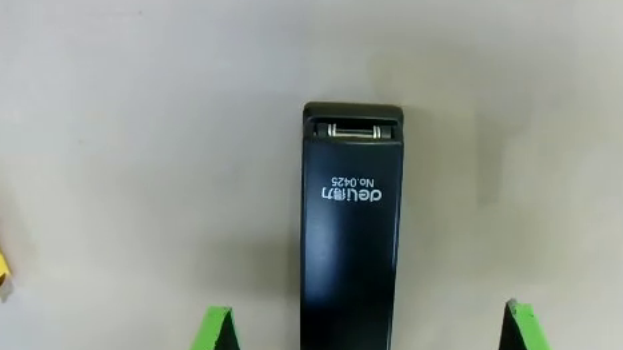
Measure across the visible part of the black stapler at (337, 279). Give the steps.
True size ≈ 2.7 cm
Endpoints: (300, 279), (395, 281)
Size in pixels = √((395 - 300)² + (281 - 279)²) = 95 px
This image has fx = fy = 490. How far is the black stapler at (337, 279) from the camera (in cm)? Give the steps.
Depth = focal length · true size / size in pixels = 490 · 2.7 / 95 = 13.9 cm
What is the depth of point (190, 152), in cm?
16.3
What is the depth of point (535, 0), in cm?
14.8
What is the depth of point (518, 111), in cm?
16.2
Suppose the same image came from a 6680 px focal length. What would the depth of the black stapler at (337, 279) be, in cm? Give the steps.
Depth = focal length · true size / size in pixels = 6680 · 2.7 / 95 = 189.9 cm
